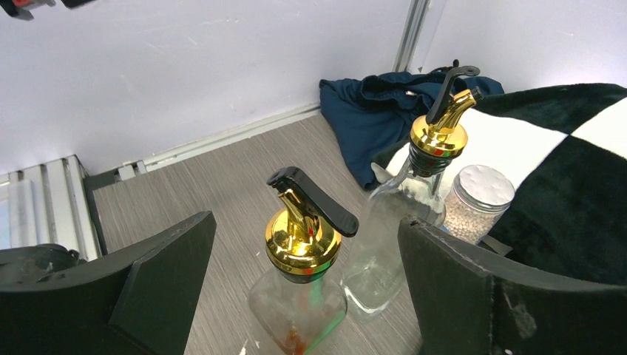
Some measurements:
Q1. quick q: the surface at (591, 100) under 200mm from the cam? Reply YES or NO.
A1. NO.

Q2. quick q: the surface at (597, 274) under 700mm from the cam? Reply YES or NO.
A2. YES.

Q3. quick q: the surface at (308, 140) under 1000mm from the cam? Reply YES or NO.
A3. YES.

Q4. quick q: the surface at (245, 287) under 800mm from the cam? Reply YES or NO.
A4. YES.

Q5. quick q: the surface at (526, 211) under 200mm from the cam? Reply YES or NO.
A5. NO.

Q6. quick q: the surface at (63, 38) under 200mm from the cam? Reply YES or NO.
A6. NO.

